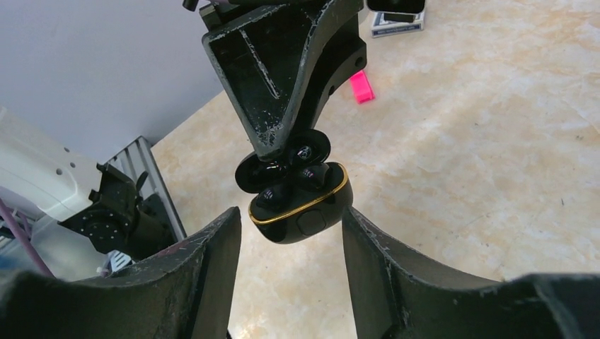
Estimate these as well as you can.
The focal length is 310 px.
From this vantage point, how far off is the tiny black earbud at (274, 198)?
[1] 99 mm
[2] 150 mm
[2]
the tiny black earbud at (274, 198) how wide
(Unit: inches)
0.5 in
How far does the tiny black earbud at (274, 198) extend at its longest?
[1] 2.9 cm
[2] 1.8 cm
[2]
